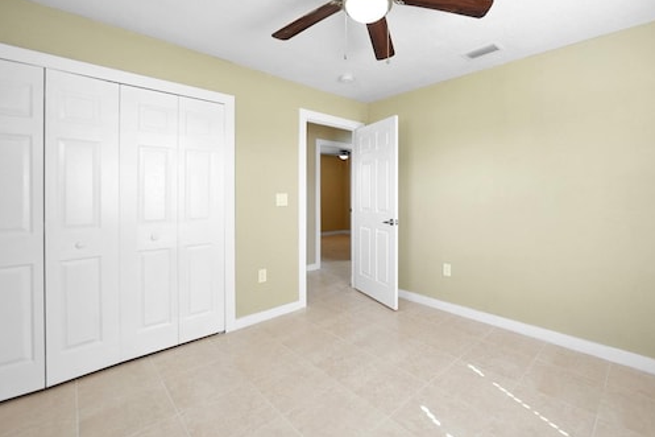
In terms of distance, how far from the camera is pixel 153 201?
2.47 meters

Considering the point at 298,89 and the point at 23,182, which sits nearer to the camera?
the point at 23,182

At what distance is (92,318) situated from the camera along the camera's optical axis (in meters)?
2.29

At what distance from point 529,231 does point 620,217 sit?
62 centimetres

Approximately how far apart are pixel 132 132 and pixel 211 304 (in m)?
1.50

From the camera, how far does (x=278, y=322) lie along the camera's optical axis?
120 inches

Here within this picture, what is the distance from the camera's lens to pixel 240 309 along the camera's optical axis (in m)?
2.95

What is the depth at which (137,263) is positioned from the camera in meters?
2.43

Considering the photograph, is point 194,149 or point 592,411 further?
point 194,149

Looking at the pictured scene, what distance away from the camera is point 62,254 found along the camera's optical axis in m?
2.17

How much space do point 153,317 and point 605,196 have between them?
11.7ft

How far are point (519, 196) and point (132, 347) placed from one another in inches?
132

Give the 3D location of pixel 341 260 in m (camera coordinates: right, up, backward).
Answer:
(0.32, -0.79, -5.87)

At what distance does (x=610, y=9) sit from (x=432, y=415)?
274cm

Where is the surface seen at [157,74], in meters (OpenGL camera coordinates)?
(-1.30, 1.12, -2.44)

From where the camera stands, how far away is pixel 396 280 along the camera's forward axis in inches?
125

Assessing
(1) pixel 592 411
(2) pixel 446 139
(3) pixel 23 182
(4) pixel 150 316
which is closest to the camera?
(1) pixel 592 411

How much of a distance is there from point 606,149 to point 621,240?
2.23 feet

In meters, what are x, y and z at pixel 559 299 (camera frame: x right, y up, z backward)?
(1.93, -0.66, -2.37)

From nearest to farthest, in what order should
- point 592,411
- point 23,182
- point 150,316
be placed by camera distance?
point 592,411
point 23,182
point 150,316

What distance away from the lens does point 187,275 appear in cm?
266

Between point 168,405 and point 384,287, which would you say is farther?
point 384,287

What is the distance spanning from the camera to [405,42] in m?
2.27
